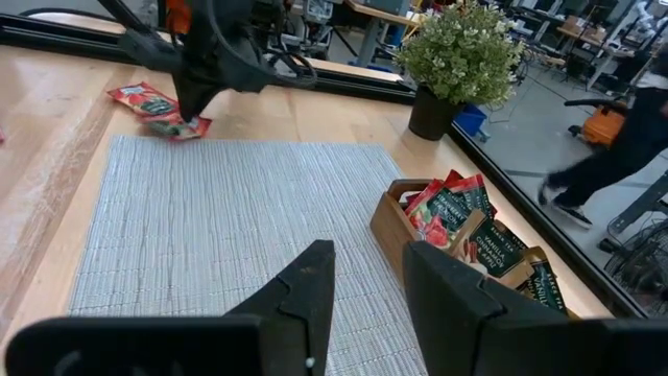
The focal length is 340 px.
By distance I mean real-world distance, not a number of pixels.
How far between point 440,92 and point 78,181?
1.511 feet

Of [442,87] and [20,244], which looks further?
[442,87]

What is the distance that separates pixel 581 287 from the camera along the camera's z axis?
0.390 m

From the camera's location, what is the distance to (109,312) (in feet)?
0.769

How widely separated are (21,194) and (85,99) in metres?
0.181

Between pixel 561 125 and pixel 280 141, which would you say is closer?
pixel 280 141

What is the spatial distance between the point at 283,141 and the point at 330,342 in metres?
0.286

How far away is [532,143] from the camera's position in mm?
2930

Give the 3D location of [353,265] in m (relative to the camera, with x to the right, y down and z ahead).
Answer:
(0.016, 0.075, 0.327)

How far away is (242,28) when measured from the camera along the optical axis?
37.4 centimetres

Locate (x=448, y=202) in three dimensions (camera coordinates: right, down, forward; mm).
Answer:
(101, 13, 306)

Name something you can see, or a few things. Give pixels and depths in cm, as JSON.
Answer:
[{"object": "brown wooden tray", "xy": [395, 235], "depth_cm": 33.3}, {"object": "red tea packet", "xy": [175, 127], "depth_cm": 41.9}, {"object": "grey woven mat", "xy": [231, 226], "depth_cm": 32.6}, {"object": "pale wooden table", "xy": [43, 115], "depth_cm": 37.8}, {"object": "potted green plant", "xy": [458, 63], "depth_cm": 47.2}]

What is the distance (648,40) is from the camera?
3866 mm

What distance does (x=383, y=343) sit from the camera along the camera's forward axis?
0.891 ft

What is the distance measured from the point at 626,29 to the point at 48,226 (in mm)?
5532

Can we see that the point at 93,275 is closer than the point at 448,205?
Yes

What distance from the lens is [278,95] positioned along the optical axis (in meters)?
0.578

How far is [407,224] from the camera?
1.047ft
